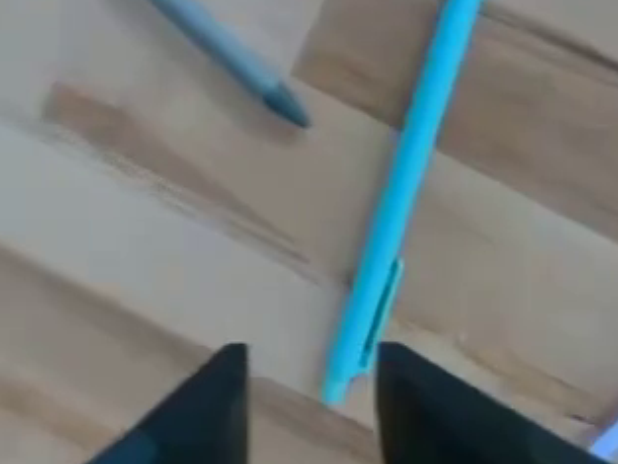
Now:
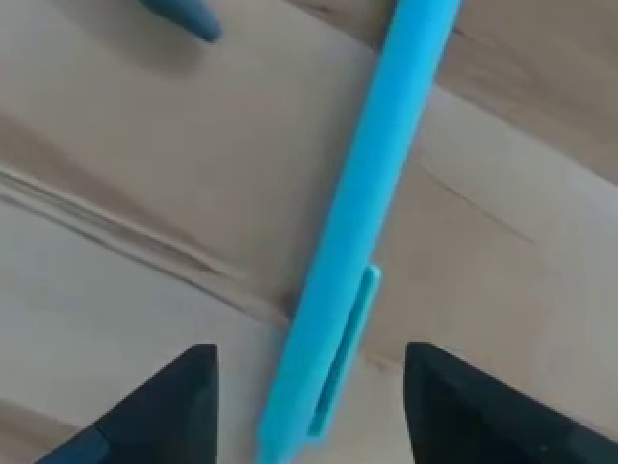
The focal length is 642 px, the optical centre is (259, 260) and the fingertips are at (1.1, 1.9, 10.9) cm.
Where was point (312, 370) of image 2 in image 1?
[359, 325]
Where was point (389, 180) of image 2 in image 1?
[406, 208]
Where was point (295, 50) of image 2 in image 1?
[352, 132]
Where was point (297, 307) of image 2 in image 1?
[352, 284]
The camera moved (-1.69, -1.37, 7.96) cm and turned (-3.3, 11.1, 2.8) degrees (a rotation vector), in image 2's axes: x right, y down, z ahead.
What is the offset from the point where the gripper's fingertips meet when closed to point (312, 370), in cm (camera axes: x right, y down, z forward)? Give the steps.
Same point in image 1: (359, 325)
Lens distortion: small
Corrected for the turn = (359, 325) rotated by (3.3, -11.1, -2.8) degrees = (236, 285)
Shift in y = 285 − 370 = -85 px
Pixels from centre = 285 − 260 = 25 px
Depth = (focal length × move down − pixels from centre × move ahead) ÷ shift = (642 × (-1.37) − 25 × 7.96) ÷ (-85) = (-879.54 − 199) ÷ (-85) = -1078.54 ÷ (-85) = 12.7 cm
Right of the camera = (x − centre x) × depth ÷ focal length = (312 − 259) × 12.7 ÷ 642 = 1.0 cm
Down from the camera = (y − centre y) × depth ÷ focal length = (370 − 260) × 12.7 ÷ 642 = 2.2 cm
From the fingertips = (right, down, depth) − fingertips = (1.0, 2.2, 12.7) − (1.1, 1.9, 10.9) = (-0.1, 0.3, 1.8) cm
Between the fingers? no
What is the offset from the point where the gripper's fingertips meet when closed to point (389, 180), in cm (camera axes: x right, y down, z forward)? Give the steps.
Same point in image 1: (406, 208)
Lens distortion: small
Corrected for the turn = (406, 208) rotated by (3.3, -11.1, -2.8) degrees = (276, 168)
Shift in x = 276 − 389 = -113 px
Pixels from centre = 276 − 259 = 17 px
Depth = (focal length × move right − pixels from centre × move ahead) ÷ shift = (642 × (-1.69) − 17 × 7.96) ÷ (-113) = (-1084.98 − 135.32) ÷ (-113) = -1220.3 ÷ (-113) = 10.8 cm
Right of the camera = (x − centre x) × depth ÷ focal length = (389 − 259) × 10.8 ÷ 642 = 2.2 cm
Down from the camera = (y − centre y) × depth ÷ focal length = (180 − 260) × 10.8 ÷ 642 = -1.3 cm
From the fingertips = (right, down, depth) − fingertips = (2.2, -1.3, 10.8) − (1.1, 1.9, 10.9) = (1.1, -3.2, -0.1) cm
Between the fingers? no
